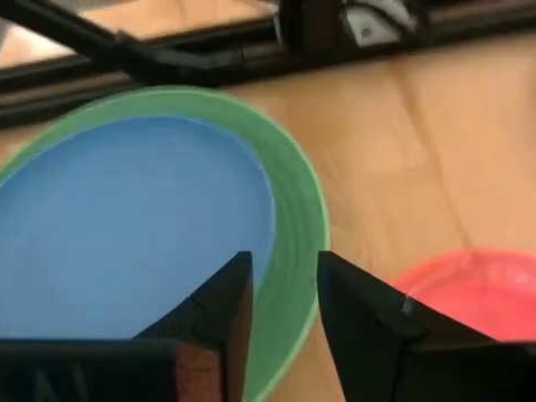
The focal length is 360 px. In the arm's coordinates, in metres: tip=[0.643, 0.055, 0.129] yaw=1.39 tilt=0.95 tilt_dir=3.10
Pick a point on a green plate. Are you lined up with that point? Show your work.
Green plate: pixel (297, 223)
Going straight down, the gripper lands at: (301, 332)
Gap right in the picture ≈ 0.003 m
Gap up in the picture ≈ 0.062 m
Picture right, in the arm's axes = (cos(yaw), sin(yaw)) = (cos(1.39), sin(1.39)) = (0.180, 0.984)
Picture up, in the arm's axes = (-sin(yaw), cos(yaw)) = (-0.984, 0.180)
Move = gap right × picture right + gap up × picture up = 0.003 × (0.180, 0.984) + 0.062 × (-0.984, 0.180) = (-0.060, 0.014) m
Target = tip + move = (0.643, 0.055) + (-0.060, 0.014) = (0.583, 0.069) m
Length of the move = √((-0.060)² + 0.014²) = 0.062 m
Lined up (within 0.02 m)? 0.062 ≥ 0.02, so no
